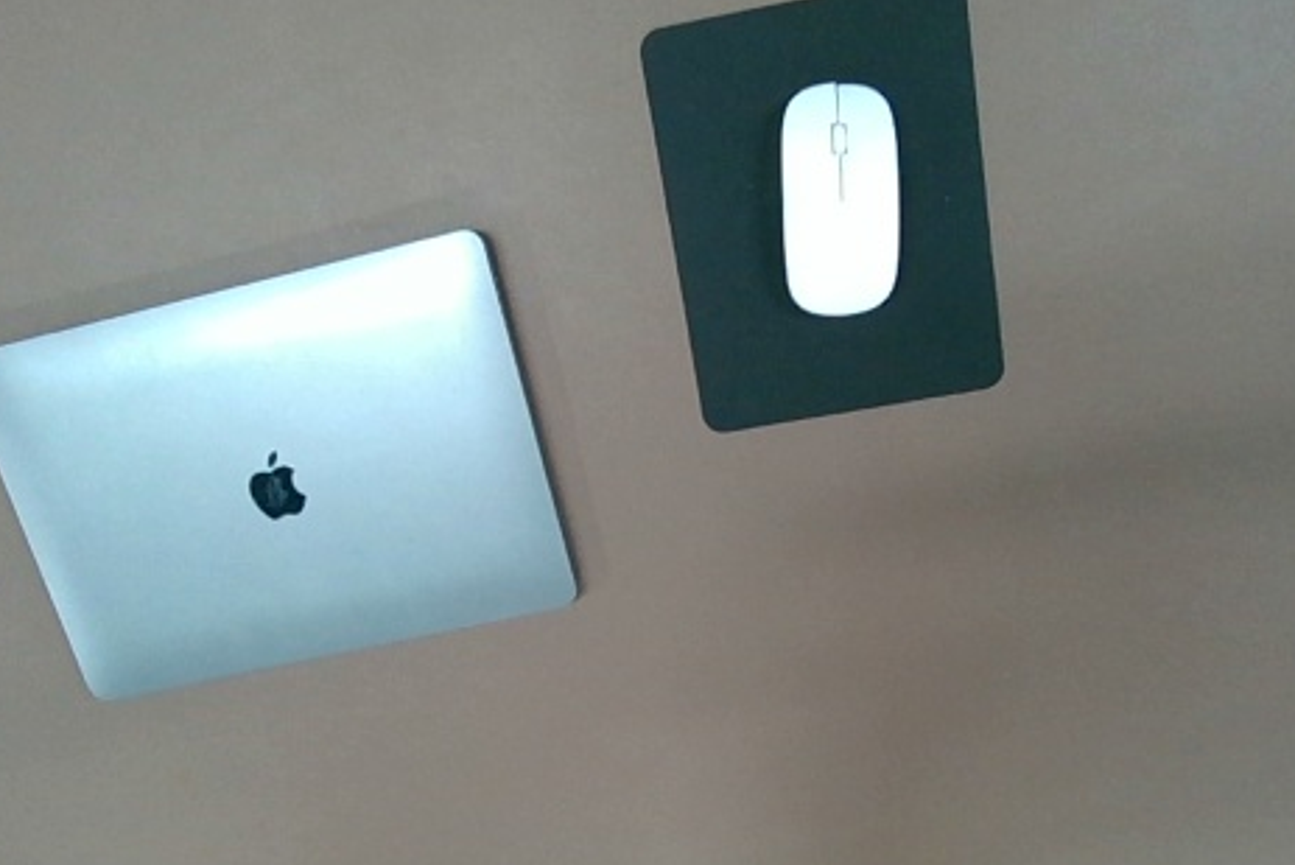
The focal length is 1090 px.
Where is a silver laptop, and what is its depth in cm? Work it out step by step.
Position in the image: (289, 468)
Opposite edges: (222, 293), (314, 657)
Size in pixels = √((314 - 222)² + (657 - 293)²) = 375 px
True size ≈ 21.1 cm
Depth = focal length · true size / size in pixels = 1090 · 21.1 / 375 = 61.3 cm
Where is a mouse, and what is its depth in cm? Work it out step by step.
Position in the image: (840, 160)
Opposite edges: (840, 82), (840, 314)
Size in pixels = 314 - 82 = 232 px
True size ≈ 11.3 cm
Depth = focal length · true size / size in pixels = 1090 · 11.3 / 232 = 53.1 cm
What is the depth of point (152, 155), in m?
0.57
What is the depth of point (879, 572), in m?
0.62
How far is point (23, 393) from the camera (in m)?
0.60
